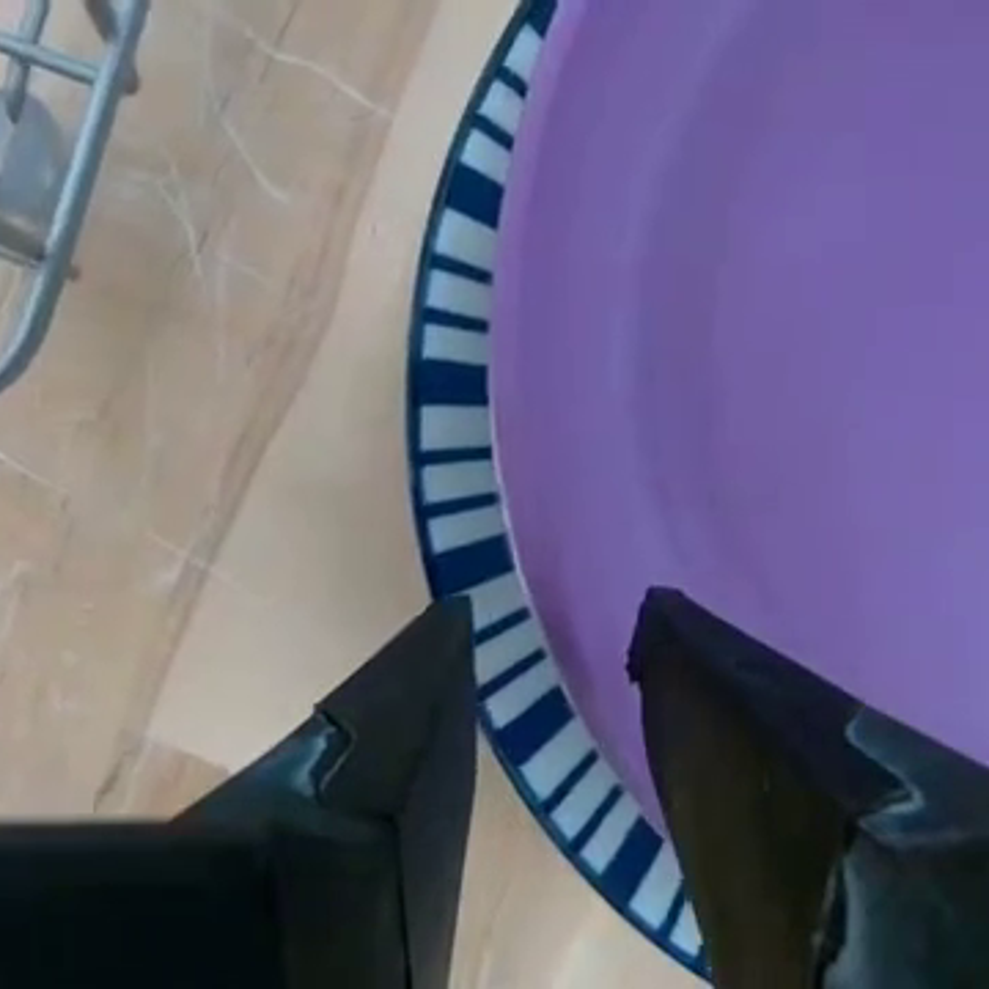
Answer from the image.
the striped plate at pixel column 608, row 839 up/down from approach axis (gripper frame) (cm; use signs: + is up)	-4
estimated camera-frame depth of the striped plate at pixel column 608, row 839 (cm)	13
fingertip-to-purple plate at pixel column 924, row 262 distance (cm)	9
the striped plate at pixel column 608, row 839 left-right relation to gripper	right
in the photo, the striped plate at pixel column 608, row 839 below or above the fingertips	below
